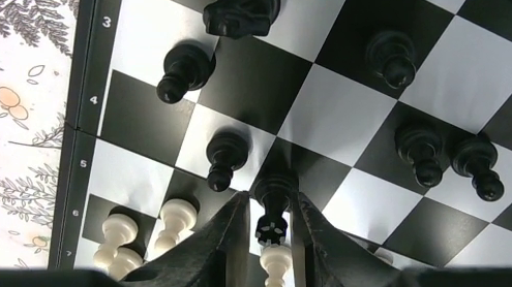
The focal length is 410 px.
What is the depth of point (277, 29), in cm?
12.8
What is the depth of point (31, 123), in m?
0.180
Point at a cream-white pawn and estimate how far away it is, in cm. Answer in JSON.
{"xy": [119, 227], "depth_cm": 18.0}
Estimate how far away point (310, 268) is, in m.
0.100
